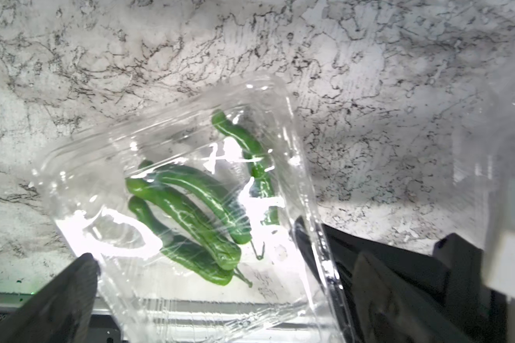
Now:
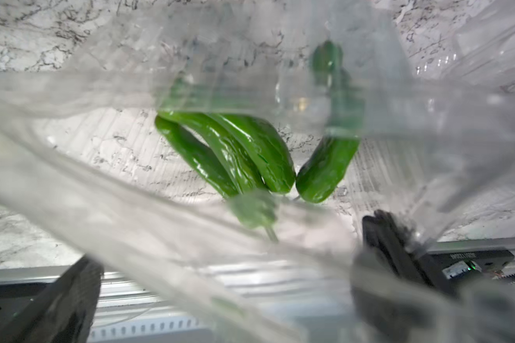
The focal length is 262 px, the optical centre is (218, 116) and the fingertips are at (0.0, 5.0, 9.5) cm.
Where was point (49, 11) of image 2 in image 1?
[177, 74]
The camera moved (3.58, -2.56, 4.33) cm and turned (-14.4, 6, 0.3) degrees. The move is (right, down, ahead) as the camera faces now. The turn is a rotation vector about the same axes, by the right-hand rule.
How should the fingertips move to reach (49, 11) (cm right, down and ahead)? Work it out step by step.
Same point in image 1: (177, 74)
Lens distortion: small
With the camera's turn undone = (177, 74) rotated by (14.4, -6, -0.3) degrees = (143, 0)
Disparity in x = 143 - 49 = 94 px
Pixels from centre = 143 - 218 = -75 px
Depth = (focal length · move right - pixels from centre · move ahead) / disparity = (262 · 3.58 - (-75) · 4.33) / 94 = (937.96 - (-324.75)) / 94 = 1262.71 / 94 = 13.4 cm
Right of the camera ≈ -8.7 cm
Down from the camera ≈ -5.0 cm
From the fingertips = (right, down, depth) - fingertips = (-8.7, -5.0, 13.4) - (0.0, 5.0, 9.5) = (-8.7, -10.0, 3.9) cm
Would closing now pinch that exact spot? no
